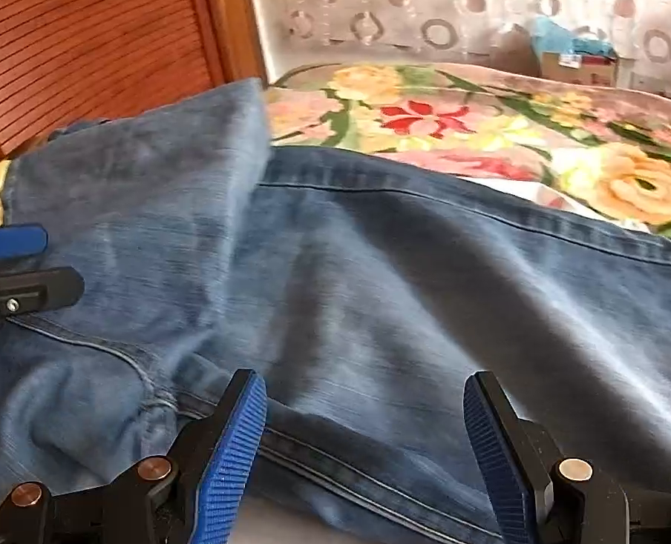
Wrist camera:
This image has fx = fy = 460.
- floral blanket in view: yes
